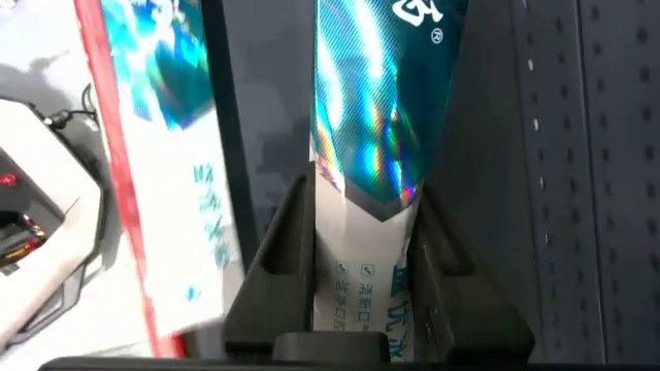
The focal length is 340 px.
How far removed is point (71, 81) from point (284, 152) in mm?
984

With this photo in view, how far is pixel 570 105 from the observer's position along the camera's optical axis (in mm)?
247

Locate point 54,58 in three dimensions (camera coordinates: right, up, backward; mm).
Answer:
(-722, 335, -883)

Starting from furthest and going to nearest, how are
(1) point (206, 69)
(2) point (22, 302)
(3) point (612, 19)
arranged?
(2) point (22, 302), (3) point (612, 19), (1) point (206, 69)

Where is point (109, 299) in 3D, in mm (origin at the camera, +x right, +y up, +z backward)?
(-583, -305, -895)

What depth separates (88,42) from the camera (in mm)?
186

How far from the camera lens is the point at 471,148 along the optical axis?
10.27 inches

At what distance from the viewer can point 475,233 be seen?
0.27 meters

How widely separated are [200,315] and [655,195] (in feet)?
0.91

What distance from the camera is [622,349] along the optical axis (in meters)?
0.25

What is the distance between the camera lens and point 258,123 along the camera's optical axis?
0.20 metres

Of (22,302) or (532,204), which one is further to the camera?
(22,302)

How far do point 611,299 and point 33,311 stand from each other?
39.87 inches

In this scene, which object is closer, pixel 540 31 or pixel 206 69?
pixel 206 69

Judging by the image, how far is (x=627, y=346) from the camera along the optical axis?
0.799ft

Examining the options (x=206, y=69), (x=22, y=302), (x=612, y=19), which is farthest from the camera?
(x=22, y=302)

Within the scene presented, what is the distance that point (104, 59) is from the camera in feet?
0.61

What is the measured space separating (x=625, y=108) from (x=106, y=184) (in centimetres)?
91.7

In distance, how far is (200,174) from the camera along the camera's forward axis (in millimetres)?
155

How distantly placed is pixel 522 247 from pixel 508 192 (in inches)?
1.94

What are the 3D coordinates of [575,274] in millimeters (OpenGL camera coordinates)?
(195, -71, -264)

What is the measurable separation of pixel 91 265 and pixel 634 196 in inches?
42.05
